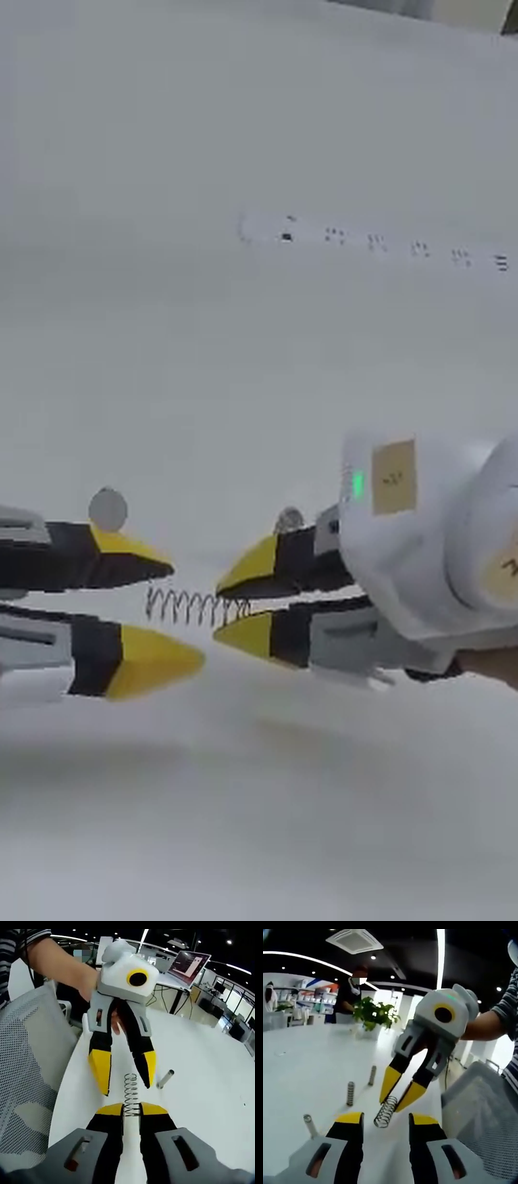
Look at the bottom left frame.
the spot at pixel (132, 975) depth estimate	0.108 meters.
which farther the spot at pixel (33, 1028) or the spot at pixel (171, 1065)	The spot at pixel (171, 1065).
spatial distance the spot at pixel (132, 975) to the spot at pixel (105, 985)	0.036 meters.
